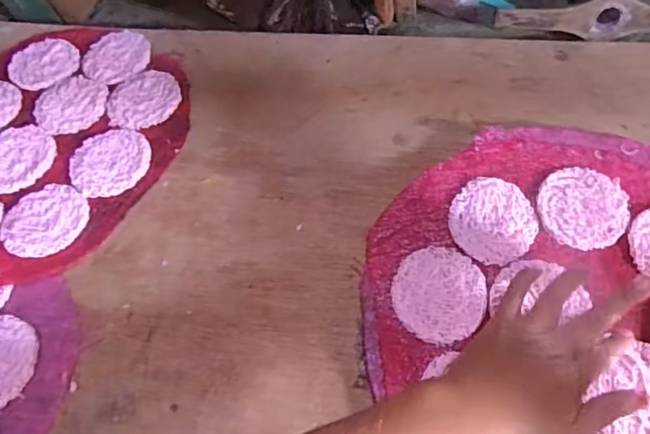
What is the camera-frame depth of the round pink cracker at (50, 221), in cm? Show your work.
Opposite edges: (2, 221), (88, 221)
Real size parallel to the image plane ≈ 8.6 cm
Apparent size = 88 - 2 = 86 px
Focal length ≈ 550 px
Distance from the camera = focal length × real size / apparent size = 550 × 8.6 / 86 = 55.0 cm
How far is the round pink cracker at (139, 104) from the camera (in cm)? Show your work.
Opposite edges: (107, 100), (181, 100)
Real size parallel to the image plane ≈ 8.6 cm
Apparent size = 181 - 107 = 74 px
Distance from the camera = focal length × real size / apparent size = 550 × 8.6 / 74 = 63.9 cm
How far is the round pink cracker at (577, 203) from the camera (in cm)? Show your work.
Opposite edges: (536, 210), (630, 211)
Real size parallel to the image plane ≈ 8.6 cm
Apparent size = √((630 - 536)² + (211 - 210)²) = 94 px
Distance from the camera = focal length × real size / apparent size = 550 × 8.6 / 94 = 50.3 cm
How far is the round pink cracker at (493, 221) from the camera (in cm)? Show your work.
Opposite edges: (447, 221), (538, 221)
Real size parallel to the image plane ≈ 8.3 cm
Apparent size = 538 - 447 = 91 px
Distance from the camera = focal length × real size / apparent size = 550 × 8.3 / 91 = 50.2 cm
